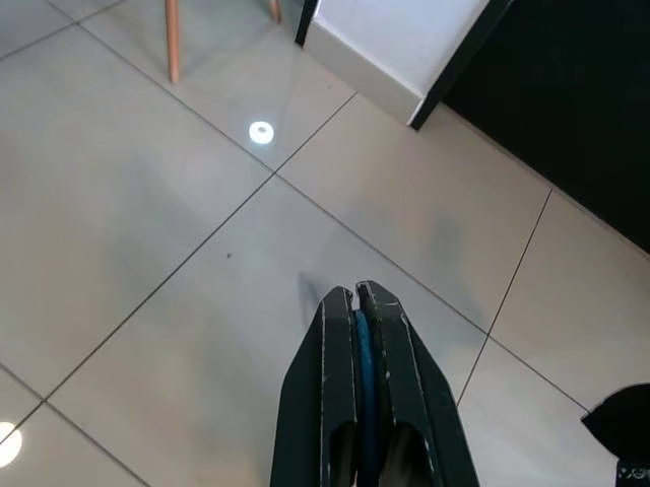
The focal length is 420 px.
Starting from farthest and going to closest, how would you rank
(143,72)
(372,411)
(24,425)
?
(143,72), (24,425), (372,411)

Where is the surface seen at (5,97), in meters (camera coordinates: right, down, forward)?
(-0.664, -0.292, 0.839)

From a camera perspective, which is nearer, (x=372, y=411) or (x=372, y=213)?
(x=372, y=411)

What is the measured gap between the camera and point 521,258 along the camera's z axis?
100.7 cm

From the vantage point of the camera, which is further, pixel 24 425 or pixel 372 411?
pixel 24 425

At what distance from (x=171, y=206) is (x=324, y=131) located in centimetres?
40.8

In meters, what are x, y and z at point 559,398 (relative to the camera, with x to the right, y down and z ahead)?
(0.489, 0.337, 0.876)

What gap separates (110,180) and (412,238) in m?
0.66

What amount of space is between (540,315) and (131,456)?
0.88 metres

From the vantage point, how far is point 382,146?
3.413ft

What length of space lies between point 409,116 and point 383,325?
106.1cm

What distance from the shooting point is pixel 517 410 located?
0.84 meters

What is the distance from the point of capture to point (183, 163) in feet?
2.89

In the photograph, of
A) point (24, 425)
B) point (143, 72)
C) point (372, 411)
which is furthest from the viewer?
point (143, 72)

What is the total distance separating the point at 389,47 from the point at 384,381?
102.5cm

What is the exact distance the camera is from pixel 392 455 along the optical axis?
0.215ft

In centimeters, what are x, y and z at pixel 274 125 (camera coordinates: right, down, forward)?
(-13.2, -27.6, 98.2)

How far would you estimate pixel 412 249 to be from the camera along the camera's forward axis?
3.073ft

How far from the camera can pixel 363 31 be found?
0.98 meters

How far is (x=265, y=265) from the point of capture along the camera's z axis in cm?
84.2

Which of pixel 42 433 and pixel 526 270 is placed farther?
pixel 526 270

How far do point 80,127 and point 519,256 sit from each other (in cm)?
103.2

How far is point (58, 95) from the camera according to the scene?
34.16 inches
